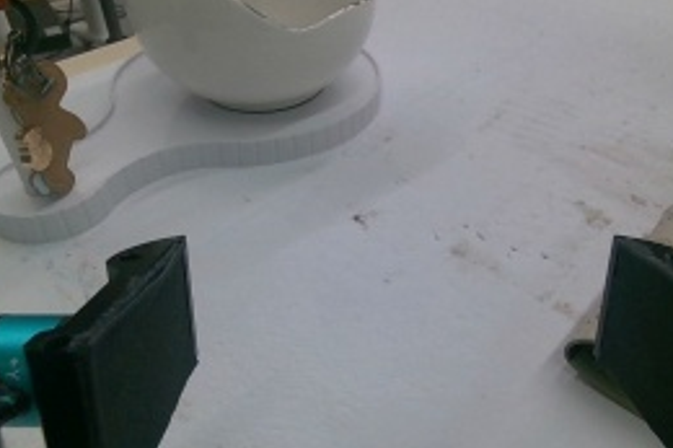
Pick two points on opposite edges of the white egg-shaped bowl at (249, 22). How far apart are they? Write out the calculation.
True span: about 12.2 cm
Opposite edges: (135, 32), (368, 32)
Span in pixels = 368 - 135 = 233 px
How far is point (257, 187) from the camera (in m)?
0.293
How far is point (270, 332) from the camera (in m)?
0.223
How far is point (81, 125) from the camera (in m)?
0.263
